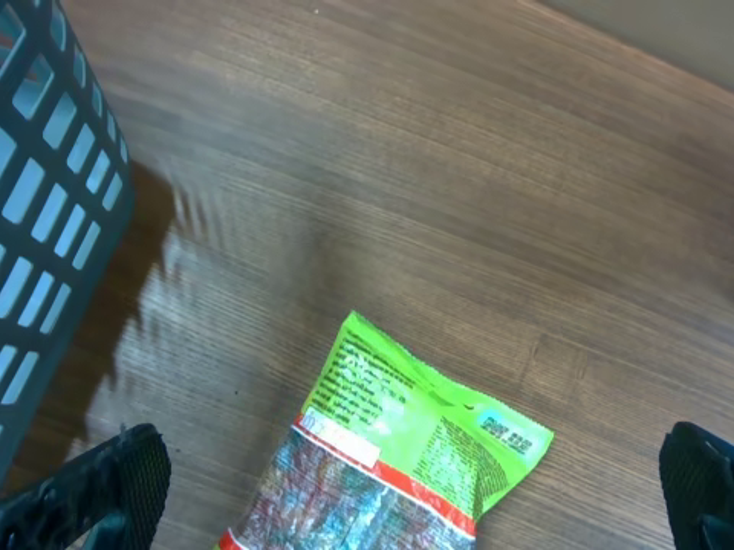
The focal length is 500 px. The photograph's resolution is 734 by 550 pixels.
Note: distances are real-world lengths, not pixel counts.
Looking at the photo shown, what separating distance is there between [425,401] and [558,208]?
0.613 feet

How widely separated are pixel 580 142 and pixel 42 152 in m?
0.35

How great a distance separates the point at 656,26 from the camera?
0.40 meters

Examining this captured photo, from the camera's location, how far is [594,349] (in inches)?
13.08

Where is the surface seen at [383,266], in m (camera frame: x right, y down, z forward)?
(0.012, -0.006, 0.343)

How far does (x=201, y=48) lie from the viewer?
1.285 ft

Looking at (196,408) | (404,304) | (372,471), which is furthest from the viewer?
(404,304)

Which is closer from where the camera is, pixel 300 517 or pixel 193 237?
pixel 300 517

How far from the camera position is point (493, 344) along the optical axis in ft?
1.08

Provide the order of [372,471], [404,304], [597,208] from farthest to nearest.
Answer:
[597,208] → [404,304] → [372,471]

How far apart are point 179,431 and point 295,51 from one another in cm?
28.9

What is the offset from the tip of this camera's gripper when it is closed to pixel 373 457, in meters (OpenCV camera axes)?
(-0.004, 0.066, 0.177)

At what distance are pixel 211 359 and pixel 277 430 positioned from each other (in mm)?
60

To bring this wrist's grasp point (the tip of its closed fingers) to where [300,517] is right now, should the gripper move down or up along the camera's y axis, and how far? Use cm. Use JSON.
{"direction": "down", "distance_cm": 9.7}

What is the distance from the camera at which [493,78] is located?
0.40 m

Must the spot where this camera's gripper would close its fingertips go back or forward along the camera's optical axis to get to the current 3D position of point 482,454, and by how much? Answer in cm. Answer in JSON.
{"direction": "forward", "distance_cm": 18.2}

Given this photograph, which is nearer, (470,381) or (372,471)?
(372,471)

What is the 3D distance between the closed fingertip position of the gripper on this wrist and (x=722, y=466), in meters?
0.05

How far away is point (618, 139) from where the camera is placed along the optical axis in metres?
0.39

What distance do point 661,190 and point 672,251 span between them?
0.05 meters

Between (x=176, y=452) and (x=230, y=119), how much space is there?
0.23 m

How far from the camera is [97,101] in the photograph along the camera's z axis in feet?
0.84

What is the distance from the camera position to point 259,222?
0.35m

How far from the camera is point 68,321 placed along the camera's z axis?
0.969 feet

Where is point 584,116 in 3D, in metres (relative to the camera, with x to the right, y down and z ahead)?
(0.180, -0.131, 0.393)

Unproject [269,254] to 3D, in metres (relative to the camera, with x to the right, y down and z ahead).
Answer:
(-0.064, -0.014, 0.342)

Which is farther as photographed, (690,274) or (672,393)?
(690,274)
